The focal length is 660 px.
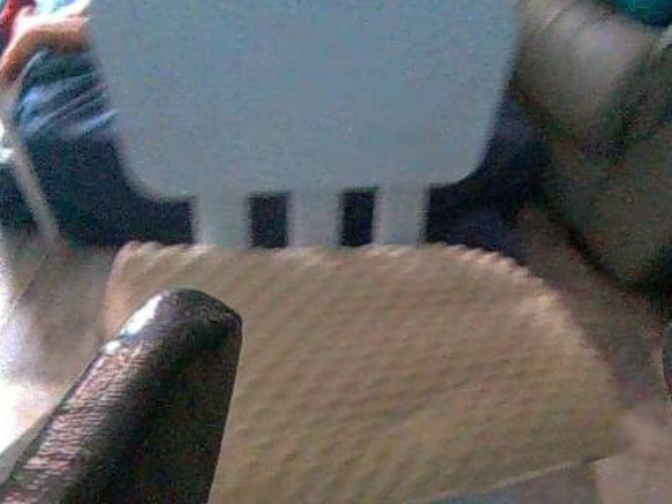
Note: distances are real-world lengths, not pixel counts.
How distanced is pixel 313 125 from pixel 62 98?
25.00 inches

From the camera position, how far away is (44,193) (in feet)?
3.546

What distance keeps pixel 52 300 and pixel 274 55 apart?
2.213ft

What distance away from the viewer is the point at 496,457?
0.496m

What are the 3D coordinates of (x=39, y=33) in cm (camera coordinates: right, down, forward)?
(-47.6, -35.2, 114.7)

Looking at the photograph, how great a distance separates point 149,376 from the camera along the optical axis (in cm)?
7.4

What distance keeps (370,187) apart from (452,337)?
0.561ft

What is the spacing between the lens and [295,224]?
2.130 ft

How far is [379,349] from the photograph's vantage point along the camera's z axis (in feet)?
1.772

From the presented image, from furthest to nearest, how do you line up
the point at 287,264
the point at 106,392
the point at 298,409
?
the point at 287,264 → the point at 298,409 → the point at 106,392

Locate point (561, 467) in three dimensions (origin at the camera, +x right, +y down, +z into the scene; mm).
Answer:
(188, 180, 521)

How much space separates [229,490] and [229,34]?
0.345 m

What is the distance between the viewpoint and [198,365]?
0.084 m

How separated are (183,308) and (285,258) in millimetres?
511

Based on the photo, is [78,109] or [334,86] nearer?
[334,86]

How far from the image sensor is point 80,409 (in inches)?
2.69

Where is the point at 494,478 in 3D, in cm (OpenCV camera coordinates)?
(12.4, 17.7, 49.2)

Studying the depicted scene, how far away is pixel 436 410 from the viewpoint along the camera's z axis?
0.510 m

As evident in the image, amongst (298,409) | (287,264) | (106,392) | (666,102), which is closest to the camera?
(106,392)

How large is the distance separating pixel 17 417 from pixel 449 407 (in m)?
0.651

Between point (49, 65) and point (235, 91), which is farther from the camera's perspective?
point (49, 65)

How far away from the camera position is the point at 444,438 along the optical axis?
1.630 feet

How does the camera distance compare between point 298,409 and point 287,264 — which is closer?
point 298,409
